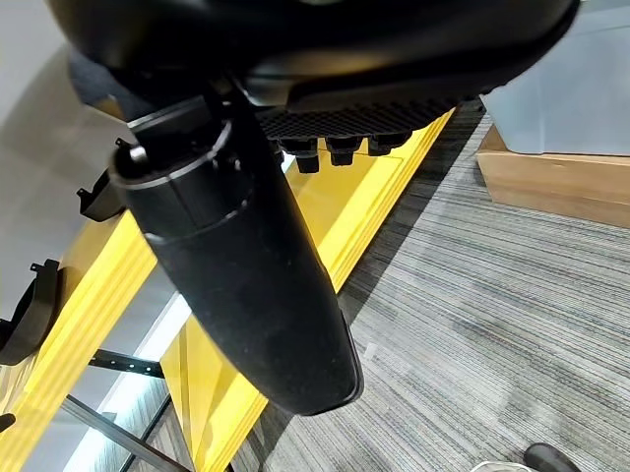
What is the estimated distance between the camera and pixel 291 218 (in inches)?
2.72

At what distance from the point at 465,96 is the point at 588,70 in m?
0.44

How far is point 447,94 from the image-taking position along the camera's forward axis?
58mm

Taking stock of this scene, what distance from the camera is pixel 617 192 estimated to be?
1.581 ft

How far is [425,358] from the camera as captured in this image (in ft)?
2.18

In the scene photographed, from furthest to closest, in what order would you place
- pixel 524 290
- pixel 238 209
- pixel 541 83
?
pixel 524 290 → pixel 541 83 → pixel 238 209

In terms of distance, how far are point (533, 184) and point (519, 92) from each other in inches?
9.44

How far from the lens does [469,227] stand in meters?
0.76

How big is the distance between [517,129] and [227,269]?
1.963 feet

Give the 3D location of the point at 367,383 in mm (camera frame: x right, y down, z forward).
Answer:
(131, 337, 720)

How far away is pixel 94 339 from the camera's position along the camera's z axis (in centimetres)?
42.4

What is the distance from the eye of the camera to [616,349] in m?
0.49

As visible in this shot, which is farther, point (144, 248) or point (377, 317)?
point (377, 317)

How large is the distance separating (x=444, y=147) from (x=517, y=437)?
2.572 feet

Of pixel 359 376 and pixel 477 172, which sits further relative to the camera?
pixel 477 172

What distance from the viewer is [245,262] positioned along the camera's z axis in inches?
2.54

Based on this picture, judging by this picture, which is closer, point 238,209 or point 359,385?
point 238,209

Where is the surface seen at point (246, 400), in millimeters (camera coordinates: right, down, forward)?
(-146, 344, 651)

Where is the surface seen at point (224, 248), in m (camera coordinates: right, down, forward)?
(-0.019, 0.001, 0.062)

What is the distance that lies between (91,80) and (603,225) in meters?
0.81

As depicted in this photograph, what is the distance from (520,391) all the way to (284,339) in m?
0.65

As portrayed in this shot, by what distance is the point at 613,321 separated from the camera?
0.51 meters

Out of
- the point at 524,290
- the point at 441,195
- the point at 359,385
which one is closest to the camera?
the point at 359,385
